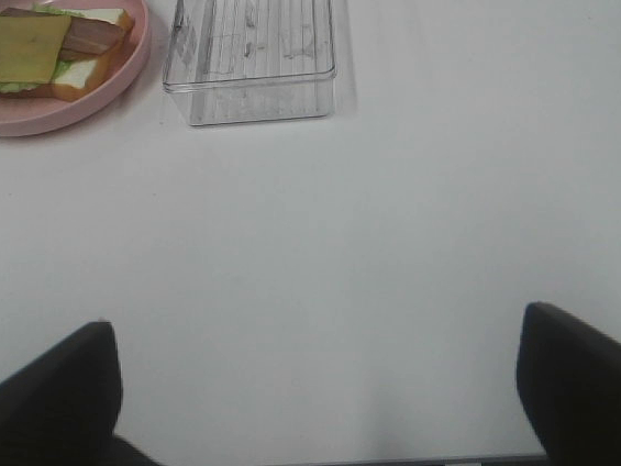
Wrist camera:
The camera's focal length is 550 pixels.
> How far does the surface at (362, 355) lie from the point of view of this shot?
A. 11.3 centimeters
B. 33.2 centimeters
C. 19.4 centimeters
B.
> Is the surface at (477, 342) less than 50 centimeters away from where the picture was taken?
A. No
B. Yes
B.
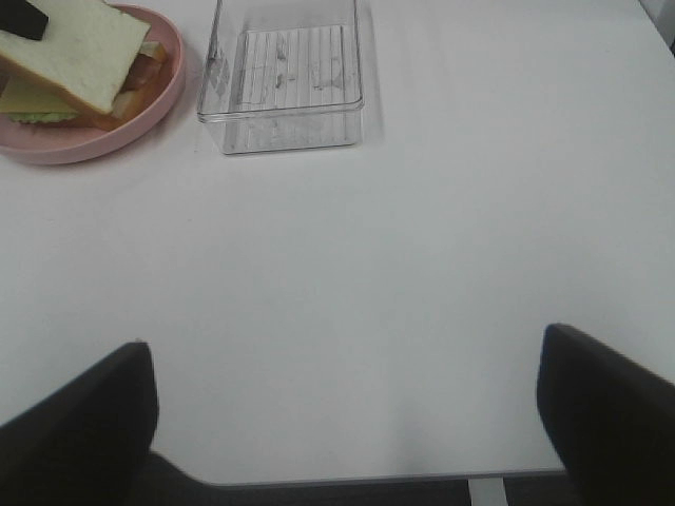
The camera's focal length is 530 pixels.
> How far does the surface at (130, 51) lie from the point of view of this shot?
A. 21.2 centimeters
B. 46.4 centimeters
B.
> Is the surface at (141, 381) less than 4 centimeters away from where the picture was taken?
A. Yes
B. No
B.
